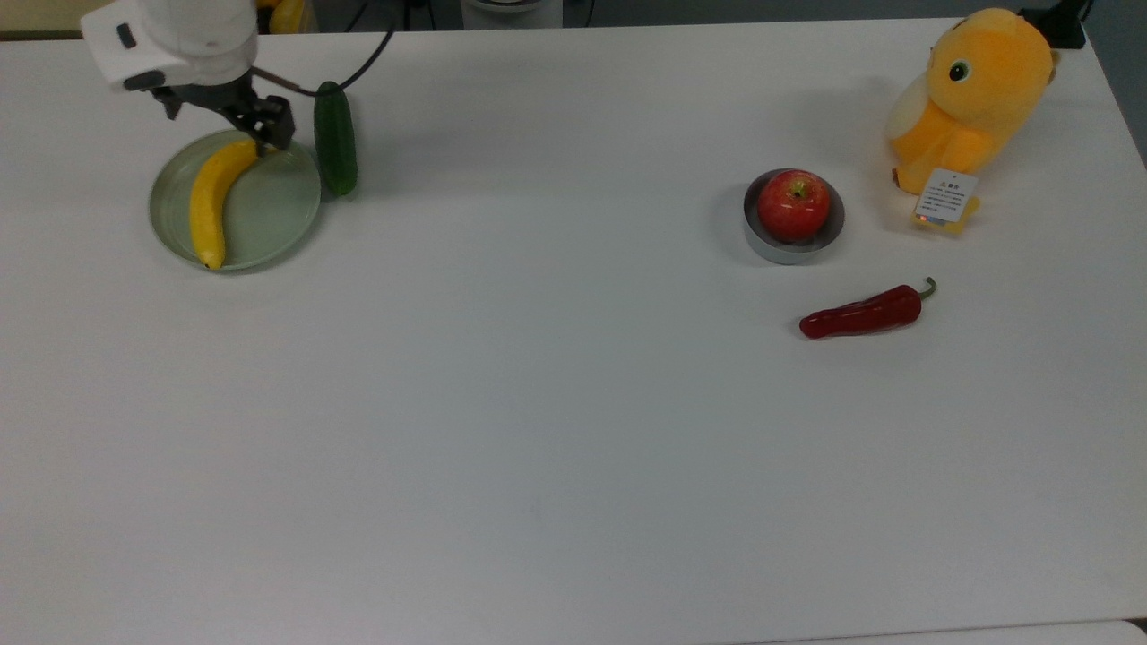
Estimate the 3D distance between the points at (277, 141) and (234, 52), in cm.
15.2
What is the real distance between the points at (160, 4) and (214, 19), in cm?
3.6
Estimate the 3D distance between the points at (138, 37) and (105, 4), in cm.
3.9
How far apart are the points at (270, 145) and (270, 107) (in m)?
0.072
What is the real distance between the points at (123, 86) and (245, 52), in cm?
9.8
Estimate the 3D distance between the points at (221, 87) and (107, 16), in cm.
9.7
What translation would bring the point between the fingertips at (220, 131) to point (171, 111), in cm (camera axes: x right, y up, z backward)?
-3.5, 1.2, 3.2
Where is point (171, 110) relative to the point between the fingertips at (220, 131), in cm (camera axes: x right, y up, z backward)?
-3.5, 1.3, 3.3
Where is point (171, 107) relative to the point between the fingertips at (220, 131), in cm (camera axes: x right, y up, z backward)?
-3.2, 1.5, 3.8
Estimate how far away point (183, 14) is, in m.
0.580
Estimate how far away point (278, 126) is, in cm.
76.3
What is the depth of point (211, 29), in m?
0.606
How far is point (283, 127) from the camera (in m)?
0.772
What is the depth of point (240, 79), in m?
0.699
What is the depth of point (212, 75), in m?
0.660
